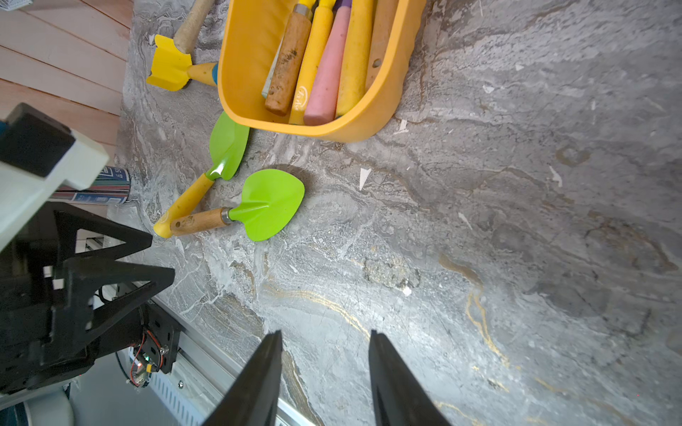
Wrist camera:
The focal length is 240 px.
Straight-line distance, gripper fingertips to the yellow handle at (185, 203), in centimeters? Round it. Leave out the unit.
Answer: 29
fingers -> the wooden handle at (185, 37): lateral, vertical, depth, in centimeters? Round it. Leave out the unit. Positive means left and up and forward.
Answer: +18, +14, +30
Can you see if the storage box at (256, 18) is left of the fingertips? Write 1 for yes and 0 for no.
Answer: 1
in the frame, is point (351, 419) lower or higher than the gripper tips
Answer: lower
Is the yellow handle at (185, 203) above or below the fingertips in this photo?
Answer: above
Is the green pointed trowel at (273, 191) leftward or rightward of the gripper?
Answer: left
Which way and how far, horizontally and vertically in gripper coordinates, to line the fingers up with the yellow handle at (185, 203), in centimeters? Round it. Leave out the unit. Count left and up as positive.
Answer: +19, -4
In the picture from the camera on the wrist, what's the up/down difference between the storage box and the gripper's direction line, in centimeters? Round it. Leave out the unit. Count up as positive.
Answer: +14
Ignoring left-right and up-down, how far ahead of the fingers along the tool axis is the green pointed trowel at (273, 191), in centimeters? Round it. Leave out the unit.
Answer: 17
